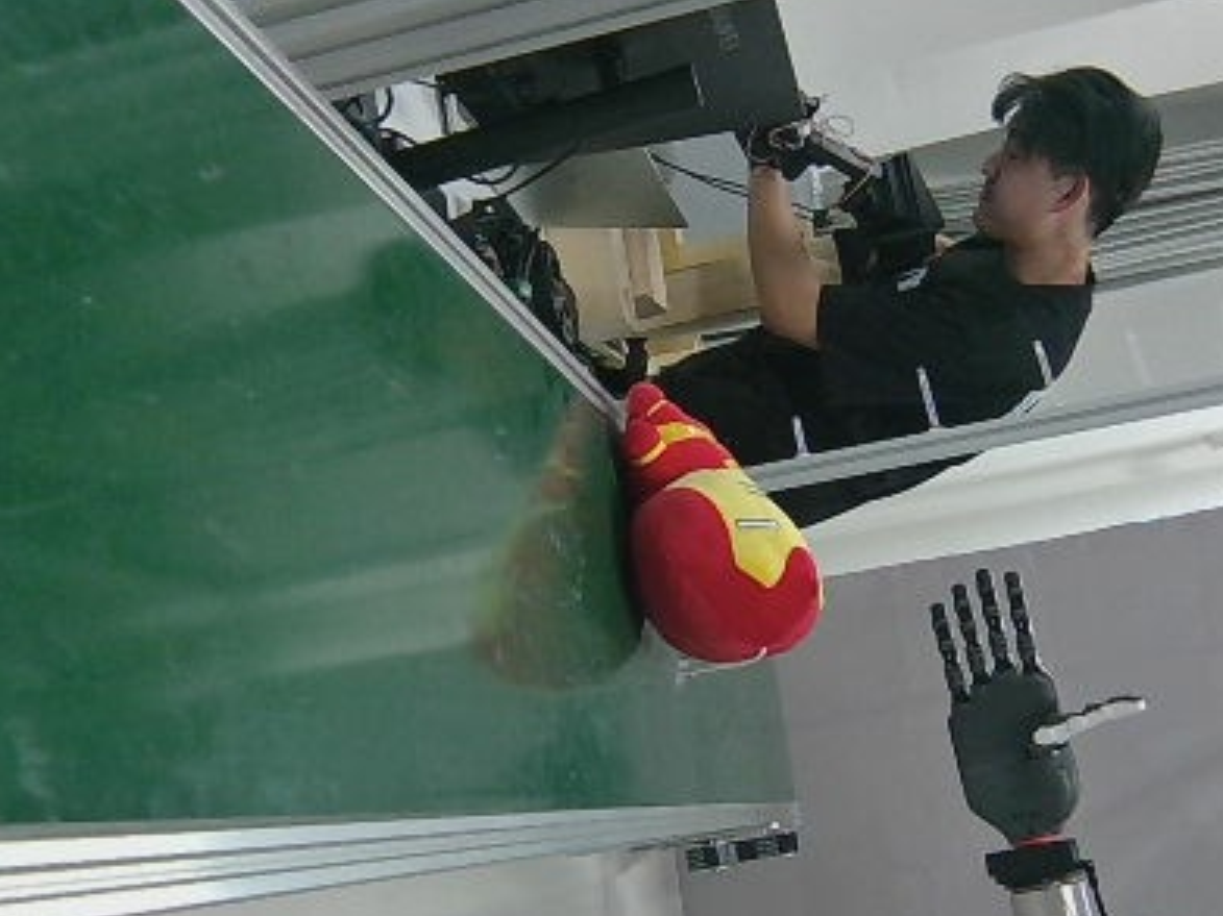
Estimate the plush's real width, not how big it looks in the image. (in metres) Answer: 0.100
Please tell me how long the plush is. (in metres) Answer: 0.157
